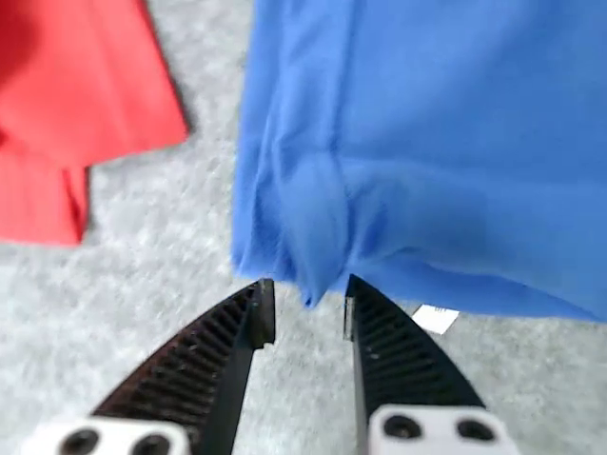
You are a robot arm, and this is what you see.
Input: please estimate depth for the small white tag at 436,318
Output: 16.4cm
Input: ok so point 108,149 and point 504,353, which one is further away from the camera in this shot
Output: Point 504,353
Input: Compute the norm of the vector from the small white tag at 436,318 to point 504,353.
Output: 3.3cm
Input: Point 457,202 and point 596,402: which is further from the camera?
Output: Point 596,402
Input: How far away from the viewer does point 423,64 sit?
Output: 12.8cm
